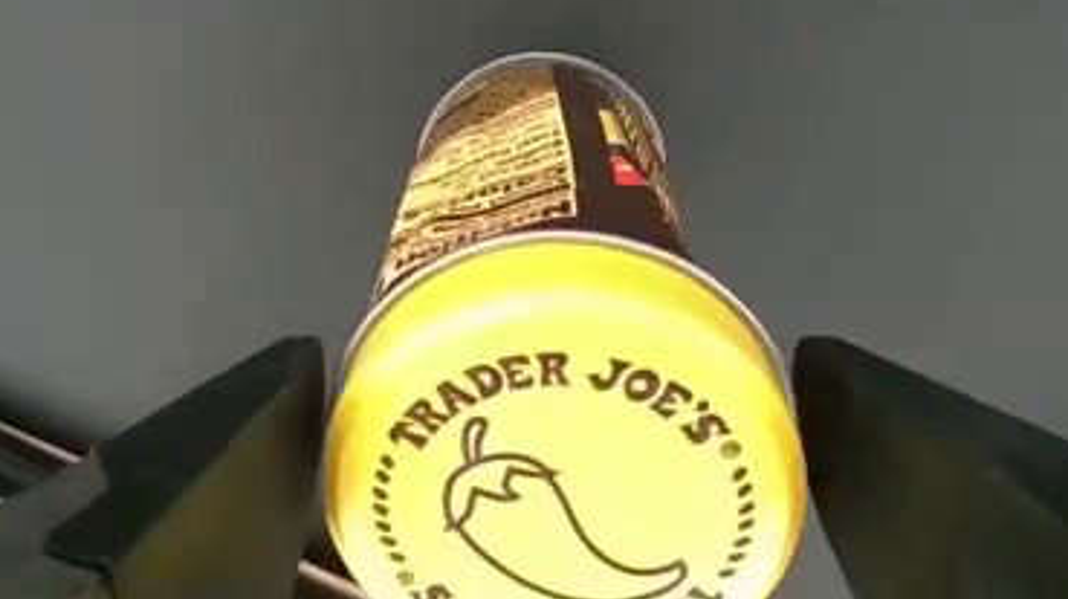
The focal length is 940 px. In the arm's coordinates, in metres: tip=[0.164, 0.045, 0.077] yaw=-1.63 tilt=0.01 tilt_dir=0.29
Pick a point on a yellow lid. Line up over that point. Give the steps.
Yellow lid: at (565, 478)
Going straight down, the gripper lands at: (554, 392)
Gap right in the picture ≈ 0.000 m
Gap up in the picture ≈ 0.003 m
Picture right, in the arm's axes = (cos(yaw), sin(yaw)) = (cos(-1.63), sin(-1.63)) = (-0.059, -0.998)
Picture up, in the arm's axes = (-sin(yaw), cos(yaw)) = (0.998, -0.059)
Move = gap right × picture right + gap up × picture up = 0.000 × (-0.059, -0.998) + 0.003 × (0.998, -0.059) = (0.003, 0.000) m
Target = tip + move = (0.164, 0.045) + (0.003, 0.000) = (0.167, 0.045) m
Distance to move = √(0.003² + 0.000²) = 0.003 m
Lined up before the move (within 0.02 m)? 0.003 < 0.02, so yes
